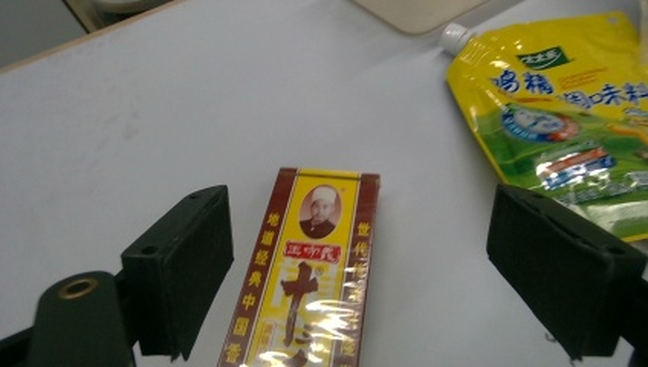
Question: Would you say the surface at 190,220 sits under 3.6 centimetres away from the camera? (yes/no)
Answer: no

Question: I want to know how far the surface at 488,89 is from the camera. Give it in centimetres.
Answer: 22.3 centimetres

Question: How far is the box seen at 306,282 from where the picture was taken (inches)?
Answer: 6.0 inches

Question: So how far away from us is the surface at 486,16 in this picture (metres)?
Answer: 0.297 metres

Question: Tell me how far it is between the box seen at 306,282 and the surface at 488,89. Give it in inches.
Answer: 6.9 inches

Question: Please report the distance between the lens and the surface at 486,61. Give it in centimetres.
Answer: 24.4 centimetres

